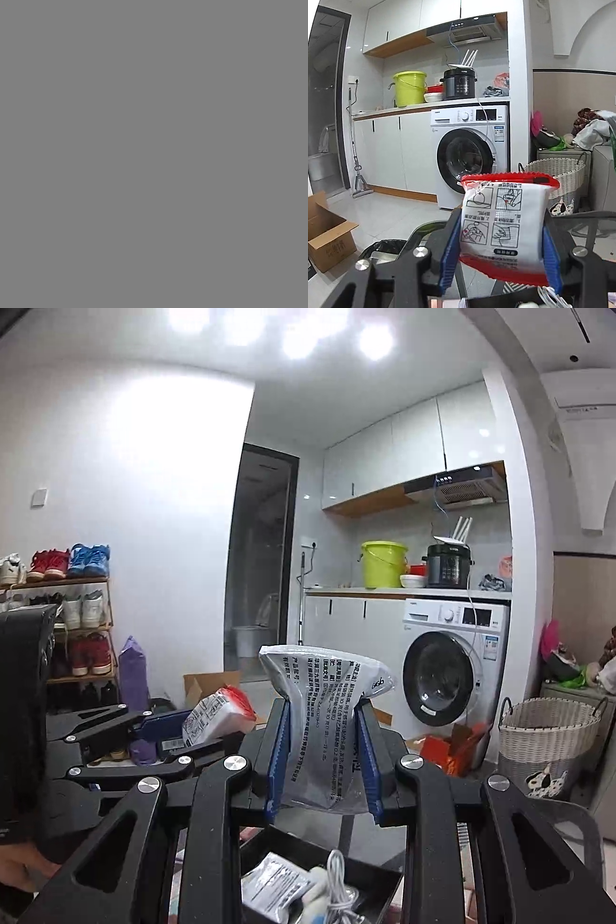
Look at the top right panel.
camera to the red-and-white packet at column 504, row 225 distance pls
Use a full sentence.
Answer: In camera coordinates, the red-and-white packet at column 504, row 225 has a depth of 0.3 feet.
Tell me how far it is between the spot at pixel column 372, row 30 and the red-and-white packet at column 504, row 225. Use a full sentence.
Answer: The distance separating the spot at pixel column 372, row 30 and the red-and-white packet at column 504, row 225 is roughly 8.6 feet.
From the camera, how far is the spot at pixel column 372, row 30? Use a full sentence.
Answer: The camera is separated from the spot at pixel column 372, row 30 by 6.3 feet.
What's the distance from my viewpoint to the spot at pixel column 442, row 32? Use a full sentence.
Answer: The range from the camera to the spot at pixel column 442, row 32 is 5.3 feet.
Tell me the distance between the spot at pixel column 577, row 260 and the spot at pixel column 519, row 138. Use a full sentence.
Answer: As the crow flies, the spot at pixel column 577, row 260 to the spot at pixel column 519, row 138 is 4.4 feet.
what is distance between the spot at pixel column 442, row 32 and the spot at pixel column 351, row 203
Use a full sentence.
Answer: The distance of the spot at pixel column 442, row 32 from the spot at pixel column 351, row 203 is about 6.0 feet.
